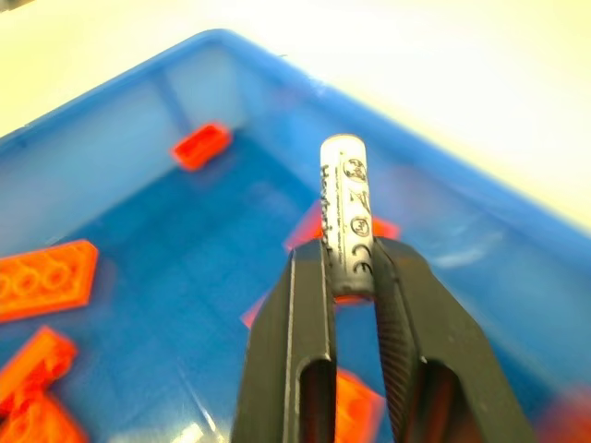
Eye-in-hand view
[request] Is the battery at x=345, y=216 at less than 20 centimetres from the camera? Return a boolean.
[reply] true
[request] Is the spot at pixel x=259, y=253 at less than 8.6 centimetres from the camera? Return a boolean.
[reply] false
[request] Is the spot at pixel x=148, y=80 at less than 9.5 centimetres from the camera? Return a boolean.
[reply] false
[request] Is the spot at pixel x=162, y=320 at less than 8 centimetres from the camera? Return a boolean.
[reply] false
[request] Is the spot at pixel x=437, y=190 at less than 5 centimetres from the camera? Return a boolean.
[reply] false
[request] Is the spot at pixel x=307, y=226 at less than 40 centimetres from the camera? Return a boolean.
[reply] true
